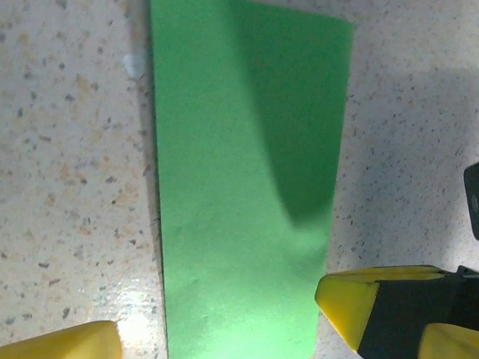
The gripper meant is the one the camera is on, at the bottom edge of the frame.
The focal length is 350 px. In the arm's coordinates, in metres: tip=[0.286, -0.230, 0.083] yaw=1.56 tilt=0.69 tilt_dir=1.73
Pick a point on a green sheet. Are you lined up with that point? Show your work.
Green sheet: at (251, 76)
Going straight down, the gripper lands at: (161, 247)
Gap right in the picture: about 0.046 m
Gap up in the picture: about 0.068 m
Picture right, in the arm's axes = (cos(yaw), sin(yaw)) = (cos(1.56), sin(1.56)) = (0.011, 1.000)
Picture up, in the arm's axes = (-sin(yaw), cos(yaw)) = (-1.000, 0.011)
Move = gap right * picture right + gap up * picture up = 0.046 * (0.011, 1.000) + 0.068 * (-1.000, 0.011) = (-0.067, 0.047) m
Target = tip + move = (0.286, -0.230) + (-0.067, 0.047) = (0.219, -0.183) m
Distance to move = sqrt((-0.067)^2 + 0.047^2) = 0.082 m
Lined up (within 0.02 m)? 0.082 >= 0.02, so no
